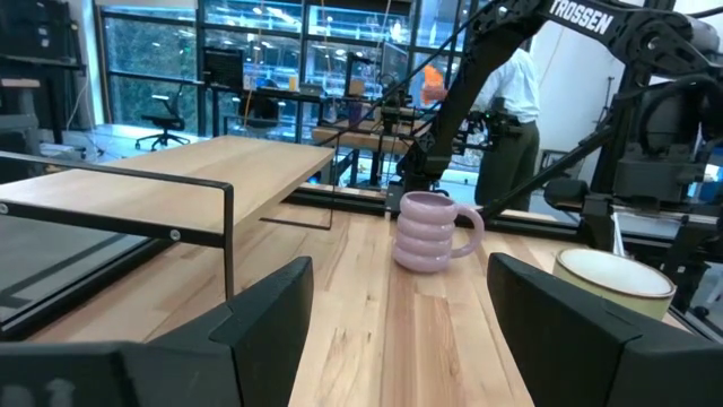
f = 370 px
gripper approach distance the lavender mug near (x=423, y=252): 38.4 centimeters
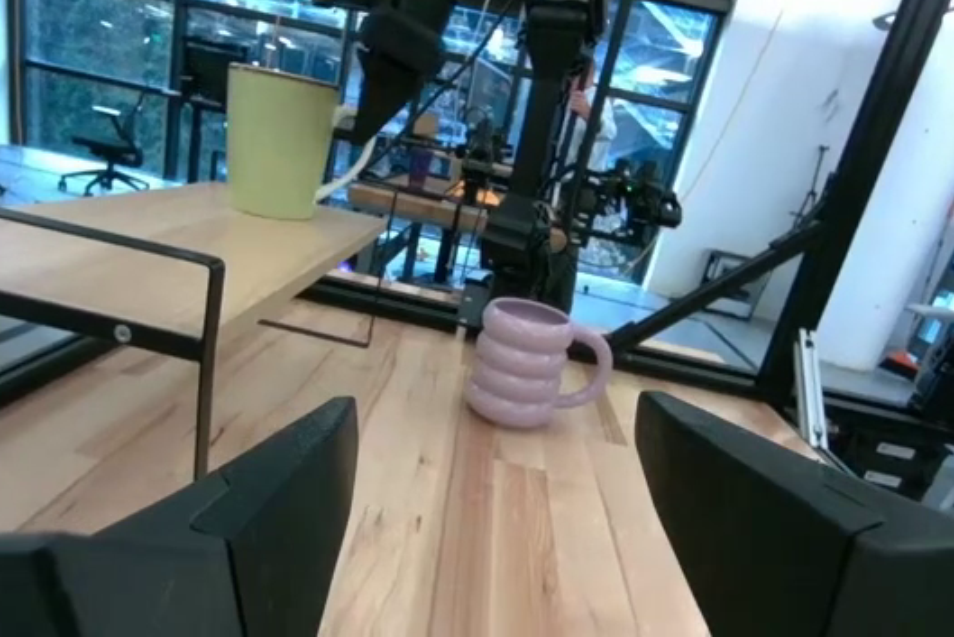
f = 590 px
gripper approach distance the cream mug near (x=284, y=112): 40.4 centimeters
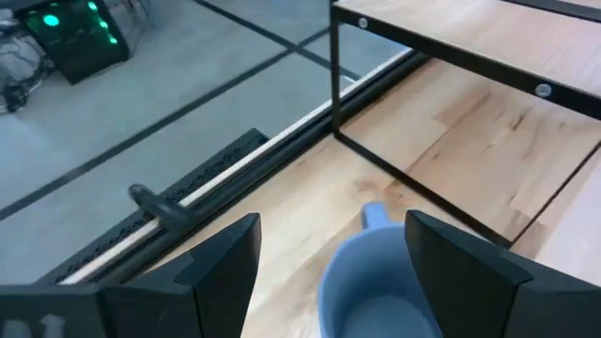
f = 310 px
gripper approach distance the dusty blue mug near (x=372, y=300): 8.6 centimeters
